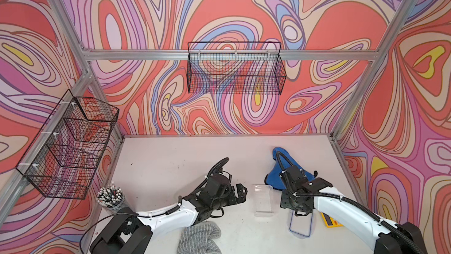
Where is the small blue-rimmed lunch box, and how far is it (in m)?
(299, 233), 0.882 m
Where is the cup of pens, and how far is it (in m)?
(114, 198), 0.781 m
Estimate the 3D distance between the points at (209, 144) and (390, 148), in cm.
80.7
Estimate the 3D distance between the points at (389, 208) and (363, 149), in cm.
28.1
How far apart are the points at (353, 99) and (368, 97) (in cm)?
7.0
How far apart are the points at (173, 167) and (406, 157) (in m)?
0.932
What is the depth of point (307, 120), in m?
1.203
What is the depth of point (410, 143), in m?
0.778
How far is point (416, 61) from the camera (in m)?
0.751
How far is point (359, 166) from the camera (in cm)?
106.4
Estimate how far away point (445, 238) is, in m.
0.661
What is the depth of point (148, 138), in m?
1.248
